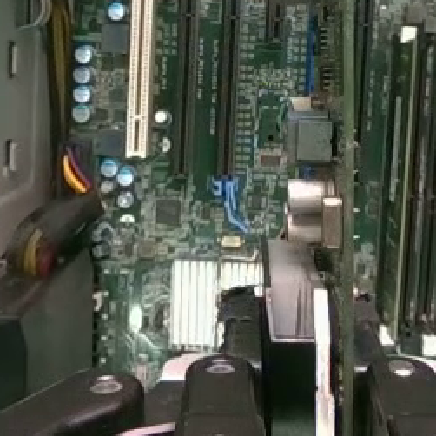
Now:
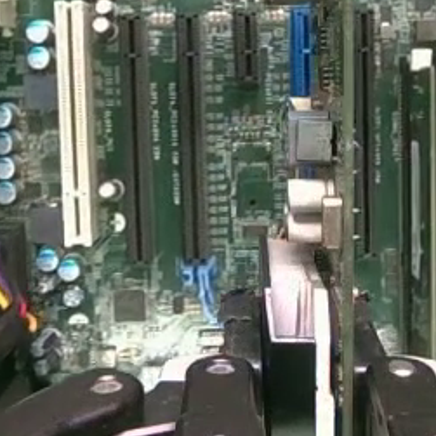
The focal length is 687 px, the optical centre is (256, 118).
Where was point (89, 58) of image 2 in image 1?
[155, 15]
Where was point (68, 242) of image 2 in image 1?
[128, 154]
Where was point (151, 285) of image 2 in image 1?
[186, 196]
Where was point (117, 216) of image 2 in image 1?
[164, 139]
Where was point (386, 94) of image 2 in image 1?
[380, 62]
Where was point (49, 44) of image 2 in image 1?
[125, 1]
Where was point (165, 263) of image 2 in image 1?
[199, 179]
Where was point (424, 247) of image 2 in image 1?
[400, 178]
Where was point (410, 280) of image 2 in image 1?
[387, 205]
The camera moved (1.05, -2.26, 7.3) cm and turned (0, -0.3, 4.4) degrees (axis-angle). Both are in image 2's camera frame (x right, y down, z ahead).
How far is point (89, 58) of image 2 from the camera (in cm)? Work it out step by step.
Same point in image 1: (155, 15)
Lens distortion: small
Corrected for the turn = (155, 15) rotated by (0, 0.3, -4.4) degrees = (151, 23)
Parallax in x = 151 - 89 = 62 px
Pixels from centre = 151 - 256 = -105 px
Depth = (focal length * move right - pixels from centre * move ahead) / parallax = (687 * 1.05 - (-105) * 7.3) / 62 = (721.35 - (-766.5)) / 62 = 1487.85 / 62 = 24.0 cm
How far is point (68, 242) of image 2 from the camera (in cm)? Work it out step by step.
Same point in image 1: (128, 154)
Lens distortion: small
Corrected for the turn = (128, 154) rotated by (0, 0.3, -4.4) degrees = (135, 164)
Parallax in y = 164 - 242 = -78 px
Pixels from centre = 164 - 118 = 46 px
Depth = (focal length * move down - pixels from centre * move ahead) / parallax = (687 * (-2.26) - 46 * 7.3) / (-78) = (-1552.62 - 335.8) / (-78) = -1888.42 / (-78) = 24.2 cm
